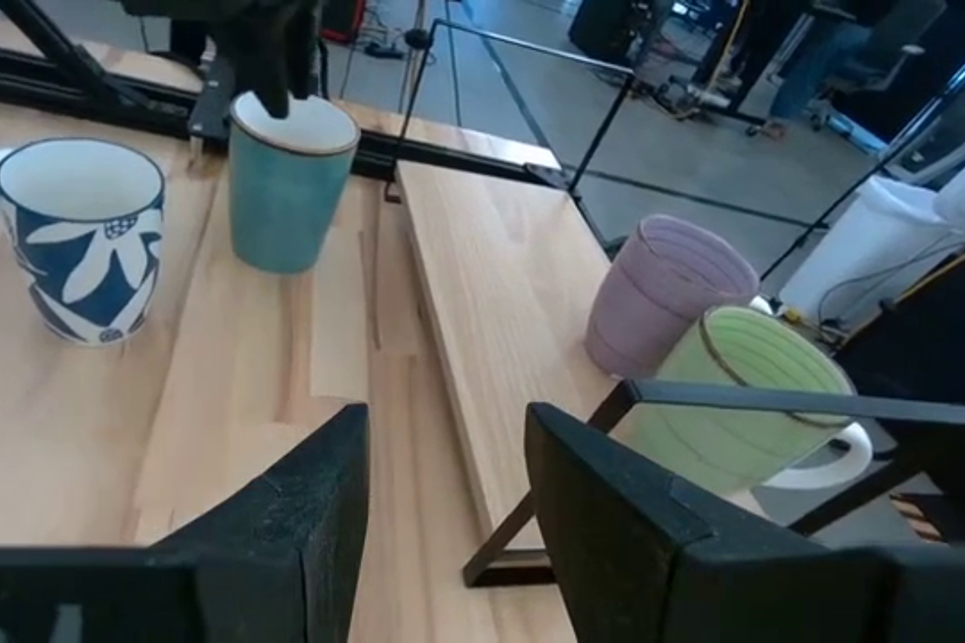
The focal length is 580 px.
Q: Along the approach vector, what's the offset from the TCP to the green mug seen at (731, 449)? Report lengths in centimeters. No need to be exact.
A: Approx. 17 centimeters.
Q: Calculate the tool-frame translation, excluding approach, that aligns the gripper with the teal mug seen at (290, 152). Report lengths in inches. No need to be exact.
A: In the gripper's frame, pointing the fingers straight at the teal mug seen at (290, 152) calls for a shift of 3 inches left and 1 inch up.
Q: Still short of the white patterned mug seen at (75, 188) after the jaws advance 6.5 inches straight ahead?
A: Yep.
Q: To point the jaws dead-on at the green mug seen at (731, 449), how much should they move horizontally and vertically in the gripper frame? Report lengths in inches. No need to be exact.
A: It's 6 inches right and 4 inches down in the gripper's frame.
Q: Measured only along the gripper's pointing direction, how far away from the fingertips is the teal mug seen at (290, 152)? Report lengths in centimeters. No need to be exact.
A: 31 centimeters or so.
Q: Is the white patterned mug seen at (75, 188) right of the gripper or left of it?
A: Left, that's it.
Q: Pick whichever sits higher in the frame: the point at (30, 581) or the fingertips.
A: In the frame, the fingertips appear higher than the point at (30, 581).
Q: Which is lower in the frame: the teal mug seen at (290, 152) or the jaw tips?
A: In the frame, the jaw tips appear lower than the teal mug seen at (290, 152).
